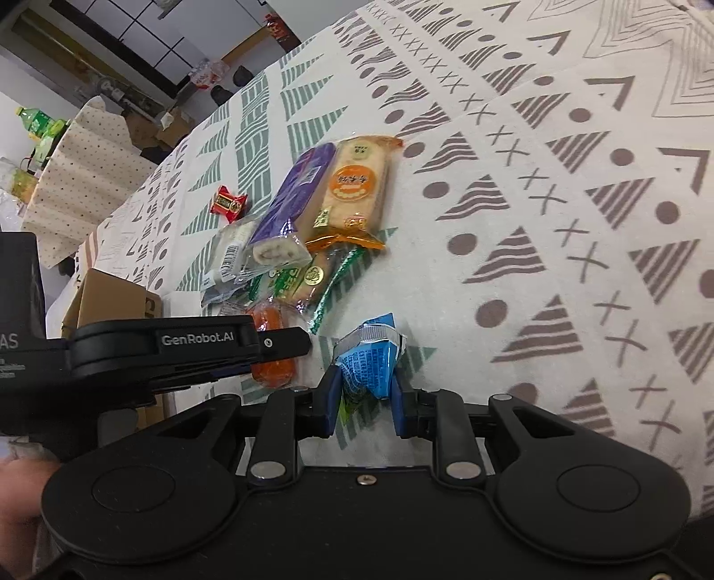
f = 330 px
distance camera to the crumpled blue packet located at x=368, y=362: 13 centimeters
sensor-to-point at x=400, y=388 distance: 11 centimeters
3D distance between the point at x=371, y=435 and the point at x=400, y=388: 8 centimeters
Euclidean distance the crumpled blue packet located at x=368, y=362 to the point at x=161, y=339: 8 centimeters
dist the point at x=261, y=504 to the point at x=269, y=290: 19 centimeters
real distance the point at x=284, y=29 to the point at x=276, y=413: 190 centimeters
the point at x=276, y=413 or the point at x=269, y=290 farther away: The point at x=269, y=290
